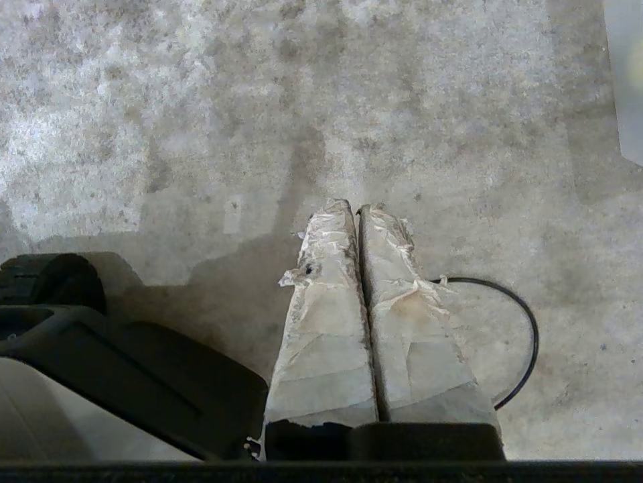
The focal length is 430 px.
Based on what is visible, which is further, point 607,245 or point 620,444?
point 620,444

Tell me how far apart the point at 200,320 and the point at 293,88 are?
0.295 metres

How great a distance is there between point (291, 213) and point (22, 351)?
11.27 inches

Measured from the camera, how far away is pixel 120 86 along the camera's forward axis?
461 millimetres

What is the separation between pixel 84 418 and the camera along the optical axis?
0.929 ft

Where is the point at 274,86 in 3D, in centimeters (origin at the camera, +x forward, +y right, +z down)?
(45.2, -4.9, -16.2)

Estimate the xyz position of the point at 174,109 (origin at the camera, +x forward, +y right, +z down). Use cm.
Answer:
(46.4, -15.9, -14.2)

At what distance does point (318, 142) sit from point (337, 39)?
0.340ft

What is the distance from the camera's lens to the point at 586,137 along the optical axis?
44.7 centimetres

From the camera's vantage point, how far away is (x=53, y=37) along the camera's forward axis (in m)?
0.451

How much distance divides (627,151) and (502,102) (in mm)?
134

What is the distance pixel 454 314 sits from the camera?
51.2cm

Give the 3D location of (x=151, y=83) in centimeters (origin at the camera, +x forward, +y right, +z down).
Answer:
(45.8, -18.2, -16.8)

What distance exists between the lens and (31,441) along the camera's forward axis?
28.9cm

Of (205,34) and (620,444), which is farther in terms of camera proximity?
(620,444)

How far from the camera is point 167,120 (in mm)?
468

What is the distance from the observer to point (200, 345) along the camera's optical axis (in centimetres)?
49.5

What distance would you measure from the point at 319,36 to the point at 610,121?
12.23 inches

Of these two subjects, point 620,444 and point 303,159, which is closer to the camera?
point 303,159

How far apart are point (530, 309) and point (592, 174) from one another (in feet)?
0.535

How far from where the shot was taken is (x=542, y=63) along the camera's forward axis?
431 millimetres
